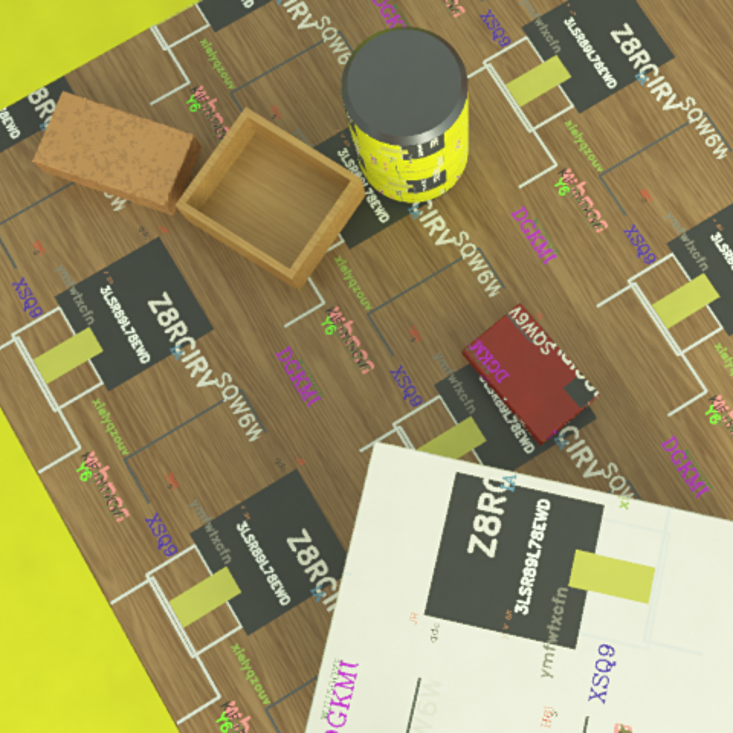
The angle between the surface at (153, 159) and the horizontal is 0°.
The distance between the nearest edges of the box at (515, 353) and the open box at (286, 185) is 11.4 centimetres.
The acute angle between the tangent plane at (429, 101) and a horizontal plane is 0°.
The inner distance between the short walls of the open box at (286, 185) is 8.1 centimetres.
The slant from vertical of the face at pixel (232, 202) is 90°.
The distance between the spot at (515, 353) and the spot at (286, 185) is 19.1 centimetres.
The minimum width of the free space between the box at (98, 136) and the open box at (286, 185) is 1.0 centimetres.
